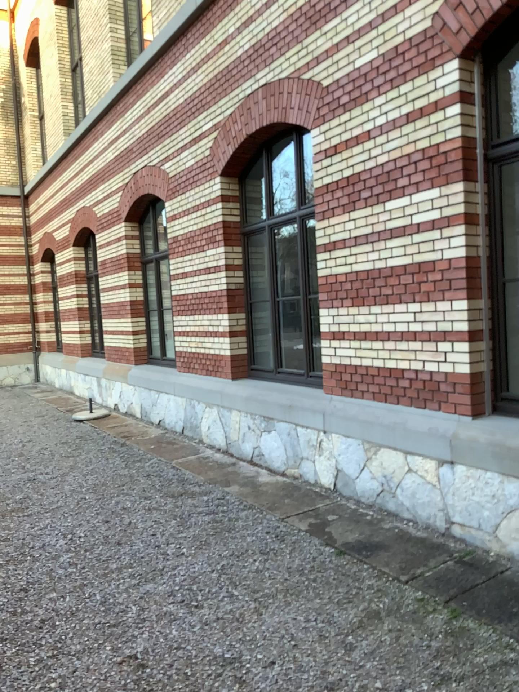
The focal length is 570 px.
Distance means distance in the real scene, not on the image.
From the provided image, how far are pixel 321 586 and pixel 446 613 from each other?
2.30 feet

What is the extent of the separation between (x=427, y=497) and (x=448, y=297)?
1.42 m

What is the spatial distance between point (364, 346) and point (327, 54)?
2409 mm

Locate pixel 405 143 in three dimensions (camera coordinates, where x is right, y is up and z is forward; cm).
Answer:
(106, 140, 408)

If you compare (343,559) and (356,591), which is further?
(343,559)

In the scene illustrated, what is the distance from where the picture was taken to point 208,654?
2.71 metres

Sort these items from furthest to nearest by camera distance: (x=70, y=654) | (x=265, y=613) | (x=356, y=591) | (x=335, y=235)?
(x=335, y=235), (x=356, y=591), (x=265, y=613), (x=70, y=654)

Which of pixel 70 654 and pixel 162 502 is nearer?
pixel 70 654

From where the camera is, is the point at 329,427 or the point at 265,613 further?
the point at 329,427

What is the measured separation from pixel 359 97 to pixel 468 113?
3.19 ft

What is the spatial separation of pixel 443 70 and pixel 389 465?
282cm

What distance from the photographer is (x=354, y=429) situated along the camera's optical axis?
466cm

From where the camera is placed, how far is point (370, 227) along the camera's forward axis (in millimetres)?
4438

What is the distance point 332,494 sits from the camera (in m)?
4.79

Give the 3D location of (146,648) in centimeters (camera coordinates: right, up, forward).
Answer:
(-55, -153, 280)

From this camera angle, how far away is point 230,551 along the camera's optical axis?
384 cm

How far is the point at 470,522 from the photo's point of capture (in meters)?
3.73

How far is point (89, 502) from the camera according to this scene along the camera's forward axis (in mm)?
4996

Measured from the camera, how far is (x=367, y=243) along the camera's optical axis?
14.7 feet

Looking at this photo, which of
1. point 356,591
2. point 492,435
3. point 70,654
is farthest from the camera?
point 492,435

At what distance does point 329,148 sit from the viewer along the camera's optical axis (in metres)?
4.77

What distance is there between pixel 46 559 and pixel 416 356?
299cm

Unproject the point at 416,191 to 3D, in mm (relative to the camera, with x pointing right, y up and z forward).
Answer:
(1124, 1043, 4043)
